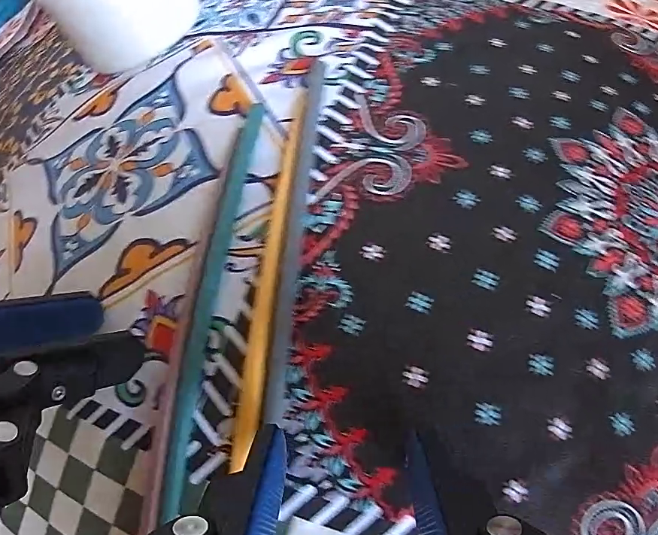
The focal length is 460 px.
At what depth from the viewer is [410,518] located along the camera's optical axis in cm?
11.5

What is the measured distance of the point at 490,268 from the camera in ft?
0.48

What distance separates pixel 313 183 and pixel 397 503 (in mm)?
116

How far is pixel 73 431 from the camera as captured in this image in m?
0.15

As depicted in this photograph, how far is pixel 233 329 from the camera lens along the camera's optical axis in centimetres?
15.4

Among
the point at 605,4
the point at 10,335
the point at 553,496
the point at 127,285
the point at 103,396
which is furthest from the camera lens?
the point at 605,4

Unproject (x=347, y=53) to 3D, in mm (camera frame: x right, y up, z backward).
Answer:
(8, 104, -209)

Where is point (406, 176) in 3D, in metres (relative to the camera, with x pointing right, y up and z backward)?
(0.028, 0.034, -0.169)

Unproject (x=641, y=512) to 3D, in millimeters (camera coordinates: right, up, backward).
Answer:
(92, -68, -99)

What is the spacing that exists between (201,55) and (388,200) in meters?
0.15

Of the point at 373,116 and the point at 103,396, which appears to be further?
the point at 373,116

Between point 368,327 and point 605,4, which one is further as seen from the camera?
point 605,4

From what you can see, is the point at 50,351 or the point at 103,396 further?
the point at 103,396

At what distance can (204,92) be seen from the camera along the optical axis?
0.717 ft

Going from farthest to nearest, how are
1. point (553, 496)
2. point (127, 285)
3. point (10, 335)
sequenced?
point (127, 285) > point (10, 335) > point (553, 496)

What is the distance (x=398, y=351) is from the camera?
0.457 ft

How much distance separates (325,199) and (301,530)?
11.4 cm

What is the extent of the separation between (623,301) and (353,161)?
0.362 ft

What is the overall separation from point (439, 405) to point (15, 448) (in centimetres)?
11.4

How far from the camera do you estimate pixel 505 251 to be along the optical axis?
147mm

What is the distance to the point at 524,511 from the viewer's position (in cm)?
10.9

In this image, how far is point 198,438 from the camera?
0.455ft

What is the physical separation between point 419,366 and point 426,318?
0.01m
